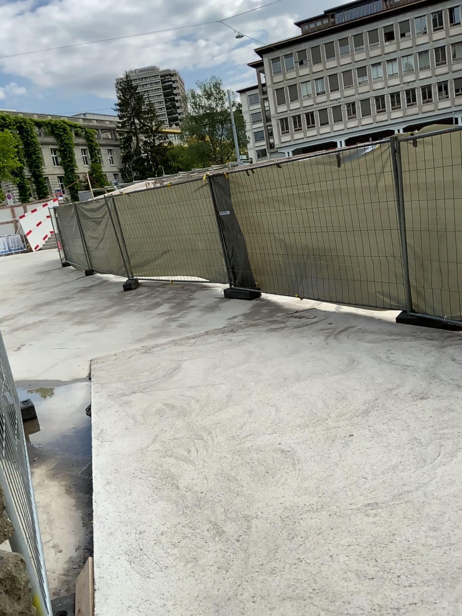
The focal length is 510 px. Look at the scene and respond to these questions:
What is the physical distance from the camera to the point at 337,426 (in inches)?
126

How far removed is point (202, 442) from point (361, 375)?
144 cm

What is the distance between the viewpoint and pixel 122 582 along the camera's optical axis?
2061mm

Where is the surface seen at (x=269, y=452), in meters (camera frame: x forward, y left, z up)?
(3.00, -0.22, -0.86)

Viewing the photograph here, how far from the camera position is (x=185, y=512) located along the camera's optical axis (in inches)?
98.0

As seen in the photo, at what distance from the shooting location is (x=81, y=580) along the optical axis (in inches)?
87.8

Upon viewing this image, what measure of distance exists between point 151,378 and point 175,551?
2869 millimetres

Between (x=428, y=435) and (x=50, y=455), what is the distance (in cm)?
272

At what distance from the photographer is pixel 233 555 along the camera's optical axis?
211 centimetres

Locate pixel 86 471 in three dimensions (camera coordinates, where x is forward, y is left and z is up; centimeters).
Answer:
(361, 103, -117)

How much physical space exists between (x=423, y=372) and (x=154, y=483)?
2166mm

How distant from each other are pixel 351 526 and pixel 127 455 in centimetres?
162

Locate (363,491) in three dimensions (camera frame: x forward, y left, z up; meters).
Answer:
(2.44, -0.63, -0.88)

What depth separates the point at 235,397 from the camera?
4.03 m

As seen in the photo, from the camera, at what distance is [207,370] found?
16.0 feet

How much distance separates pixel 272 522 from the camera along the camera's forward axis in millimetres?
2301

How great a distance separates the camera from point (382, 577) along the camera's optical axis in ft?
6.13
